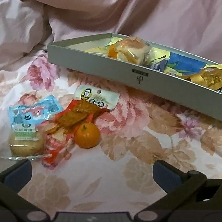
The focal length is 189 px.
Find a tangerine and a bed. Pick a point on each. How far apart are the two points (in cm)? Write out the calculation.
Tangerine: at (87, 135), depth ≈ 25.0 cm
Bed: at (141, 155), depth ≈ 24.6 cm
Gap in the image plane ≈ 7.8 cm
Depth gap = 25.0 - 24.6 = 0.4 cm
Total distance = sqrt(gap in the image plane^2 + depth gap^2) = sqrt(7.8^2 + 0.4^2) = 7.8 cm
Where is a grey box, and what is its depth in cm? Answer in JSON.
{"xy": [116, 71], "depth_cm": 26.4}
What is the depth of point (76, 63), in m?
0.299
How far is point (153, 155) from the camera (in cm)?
24.7
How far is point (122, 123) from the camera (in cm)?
29.3
